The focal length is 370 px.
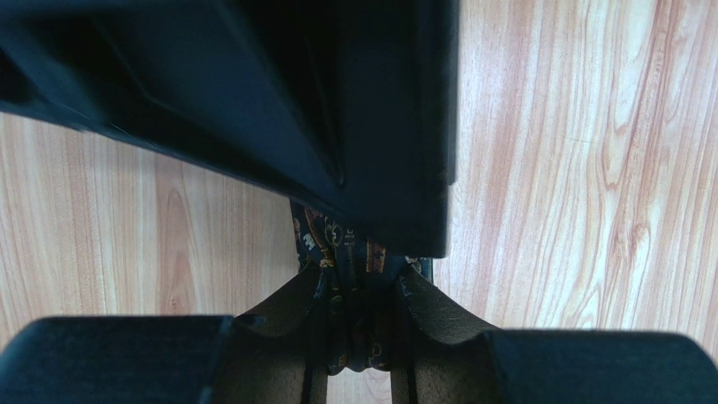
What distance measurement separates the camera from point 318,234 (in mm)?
118

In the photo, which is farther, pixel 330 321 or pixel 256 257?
pixel 256 257

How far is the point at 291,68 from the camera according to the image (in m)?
0.06

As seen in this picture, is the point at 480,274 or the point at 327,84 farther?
the point at 480,274

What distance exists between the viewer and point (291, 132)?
7.2cm

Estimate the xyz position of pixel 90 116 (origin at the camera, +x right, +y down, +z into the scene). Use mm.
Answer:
(-49, -16, 64)

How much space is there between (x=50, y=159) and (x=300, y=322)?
15.0 centimetres

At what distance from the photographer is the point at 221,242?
16.0 centimetres

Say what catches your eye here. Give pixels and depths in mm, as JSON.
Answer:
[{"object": "patterned fabric", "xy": [336, 240], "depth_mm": 112}]

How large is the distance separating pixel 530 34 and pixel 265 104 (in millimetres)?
130

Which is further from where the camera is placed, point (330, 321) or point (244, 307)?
point (244, 307)

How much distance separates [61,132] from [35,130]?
10 mm

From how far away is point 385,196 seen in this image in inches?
3.22

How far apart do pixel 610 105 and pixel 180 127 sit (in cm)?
16.7

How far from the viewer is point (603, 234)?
0.540 feet

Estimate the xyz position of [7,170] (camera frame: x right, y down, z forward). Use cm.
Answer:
(-15.0, -1.5, 15.1)

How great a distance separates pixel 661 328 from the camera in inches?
6.82

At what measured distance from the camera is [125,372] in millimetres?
31
